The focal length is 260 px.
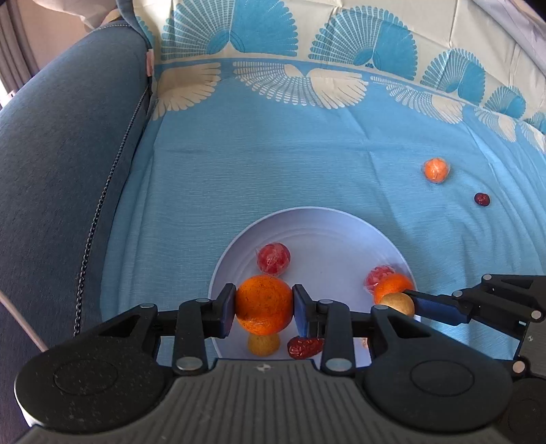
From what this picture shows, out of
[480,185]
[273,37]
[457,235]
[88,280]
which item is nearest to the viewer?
[88,280]

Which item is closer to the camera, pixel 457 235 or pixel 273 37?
pixel 457 235

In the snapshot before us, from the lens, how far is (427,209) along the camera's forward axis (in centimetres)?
29.0

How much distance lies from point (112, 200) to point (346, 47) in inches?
19.59

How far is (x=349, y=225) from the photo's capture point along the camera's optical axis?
24.7cm

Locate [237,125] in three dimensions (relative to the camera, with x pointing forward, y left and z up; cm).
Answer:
(34.9, 4.1, 15.0)

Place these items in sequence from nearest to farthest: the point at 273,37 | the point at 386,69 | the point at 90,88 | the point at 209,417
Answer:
the point at 209,417 → the point at 90,88 → the point at 273,37 → the point at 386,69

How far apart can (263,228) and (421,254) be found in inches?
7.36

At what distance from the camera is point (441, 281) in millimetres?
234

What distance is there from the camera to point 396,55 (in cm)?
40.9

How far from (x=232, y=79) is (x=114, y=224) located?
339 millimetres

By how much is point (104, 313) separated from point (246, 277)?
5.52 inches

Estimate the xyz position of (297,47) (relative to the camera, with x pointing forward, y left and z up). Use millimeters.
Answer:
(399, -62, 349)

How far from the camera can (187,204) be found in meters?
0.27

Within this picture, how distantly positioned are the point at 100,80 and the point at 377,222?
1.274 ft

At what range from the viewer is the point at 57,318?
0.13 meters

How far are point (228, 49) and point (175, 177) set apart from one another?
0.962 feet

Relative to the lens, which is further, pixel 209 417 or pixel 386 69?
pixel 386 69

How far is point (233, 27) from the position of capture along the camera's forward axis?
1.155 feet

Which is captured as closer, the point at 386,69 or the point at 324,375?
the point at 324,375

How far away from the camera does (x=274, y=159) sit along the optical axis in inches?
12.39

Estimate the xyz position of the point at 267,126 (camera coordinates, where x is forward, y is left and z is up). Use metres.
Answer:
(0.350, -0.002, 0.148)

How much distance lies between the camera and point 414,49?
39.3 centimetres
